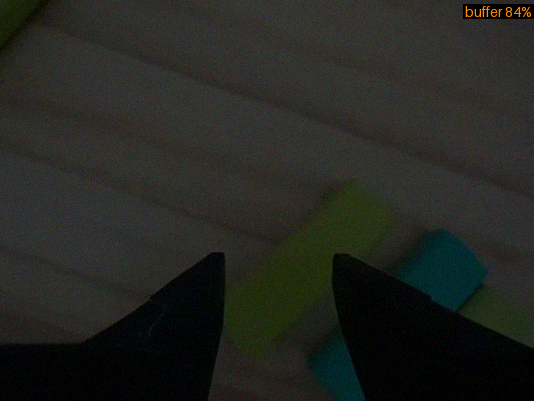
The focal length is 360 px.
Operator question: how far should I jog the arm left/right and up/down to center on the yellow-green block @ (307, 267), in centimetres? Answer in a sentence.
Slide 1.3 cm right and 1.6 cm down.

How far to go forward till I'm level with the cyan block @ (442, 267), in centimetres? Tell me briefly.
Approx. 2.1 cm.

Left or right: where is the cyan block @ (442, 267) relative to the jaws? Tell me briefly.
From what I can see, right.

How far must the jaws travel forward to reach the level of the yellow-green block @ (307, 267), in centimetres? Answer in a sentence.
It's 2.5 cm.

